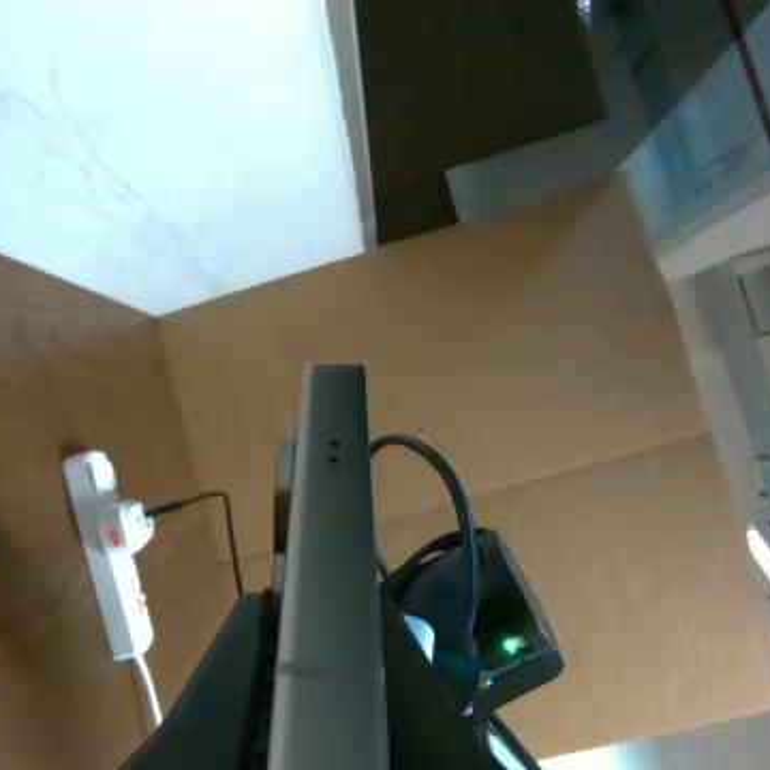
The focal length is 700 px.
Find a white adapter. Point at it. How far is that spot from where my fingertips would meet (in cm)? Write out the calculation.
Where the fingertips would meet: pixel (318, 631), depth ≈ 9.5 cm
White adapter: pixel (112, 522), depth ≈ 66.7 cm
Ahead = object depth − fingertip depth = 66.7 − 9.5 = 57.2 cm
Right of the fingertips ≈ -20.4 cm
Down from the fingertips ≈ 9.8 cm
Distance = √(ahead² + right² + down²) = √(57.2² + (-20.4)² + 9.8²) = 61.5 cm
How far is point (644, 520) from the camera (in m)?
1.027
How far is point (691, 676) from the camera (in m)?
1.014
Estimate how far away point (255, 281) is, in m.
1.077
